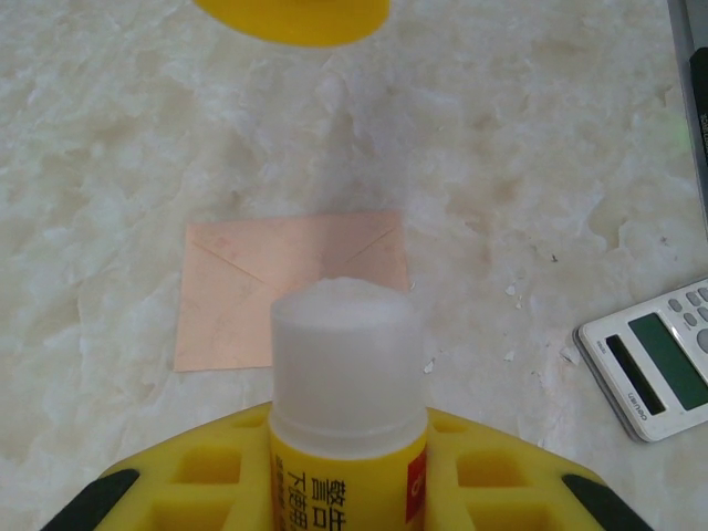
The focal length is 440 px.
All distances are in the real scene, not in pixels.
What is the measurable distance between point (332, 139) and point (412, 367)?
0.32 meters

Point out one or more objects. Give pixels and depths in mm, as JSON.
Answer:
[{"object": "uncapped glue stick", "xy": [349, 387], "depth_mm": 59}, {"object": "envelope", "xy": [249, 293], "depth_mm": 307}]

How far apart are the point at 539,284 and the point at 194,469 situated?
0.945 ft

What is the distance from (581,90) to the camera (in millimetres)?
384

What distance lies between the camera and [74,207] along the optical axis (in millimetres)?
338

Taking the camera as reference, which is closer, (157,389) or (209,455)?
(209,455)

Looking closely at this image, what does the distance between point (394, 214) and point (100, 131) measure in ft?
0.86

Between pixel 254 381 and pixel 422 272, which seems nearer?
pixel 254 381

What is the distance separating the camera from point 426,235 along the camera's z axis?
0.33m

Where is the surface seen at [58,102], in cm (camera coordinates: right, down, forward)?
(-25.7, -14.8, 38.3)

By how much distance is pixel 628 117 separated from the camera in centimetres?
37.1

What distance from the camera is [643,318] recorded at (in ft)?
0.93

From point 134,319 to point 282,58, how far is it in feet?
0.88

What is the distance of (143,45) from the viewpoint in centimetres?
41.1

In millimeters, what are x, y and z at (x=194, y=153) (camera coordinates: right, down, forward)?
(-126, -96, 359)

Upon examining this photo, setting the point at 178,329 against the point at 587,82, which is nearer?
the point at 178,329

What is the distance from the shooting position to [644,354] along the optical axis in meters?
0.27

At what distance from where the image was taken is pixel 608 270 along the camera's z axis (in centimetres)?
31.3
